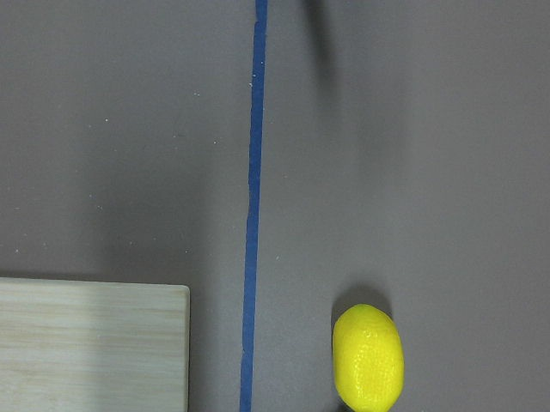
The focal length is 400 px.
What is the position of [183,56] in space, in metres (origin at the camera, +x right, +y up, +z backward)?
(-0.077, 0.123, -0.328)

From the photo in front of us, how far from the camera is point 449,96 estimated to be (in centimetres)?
33.0

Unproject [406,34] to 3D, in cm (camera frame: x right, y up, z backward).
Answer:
(10.8, 14.0, -32.7)

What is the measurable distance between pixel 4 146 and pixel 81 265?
4.69 inches

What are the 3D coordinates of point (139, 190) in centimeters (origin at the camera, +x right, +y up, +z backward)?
(-11.5, 1.2, -33.6)

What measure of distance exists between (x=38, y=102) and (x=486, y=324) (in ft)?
1.394

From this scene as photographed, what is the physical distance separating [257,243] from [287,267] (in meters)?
0.033

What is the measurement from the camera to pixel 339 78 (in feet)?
1.080

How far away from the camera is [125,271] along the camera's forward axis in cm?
34.0

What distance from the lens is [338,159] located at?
13.13 inches

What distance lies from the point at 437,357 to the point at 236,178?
23.3 centimetres

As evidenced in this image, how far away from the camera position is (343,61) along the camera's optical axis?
1.077 ft

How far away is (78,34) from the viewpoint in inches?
12.90

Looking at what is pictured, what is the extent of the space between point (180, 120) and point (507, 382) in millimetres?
361

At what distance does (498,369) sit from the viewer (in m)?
0.344

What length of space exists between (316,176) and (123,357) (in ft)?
0.726

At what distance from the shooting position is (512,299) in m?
0.341

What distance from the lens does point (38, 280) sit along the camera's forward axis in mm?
331
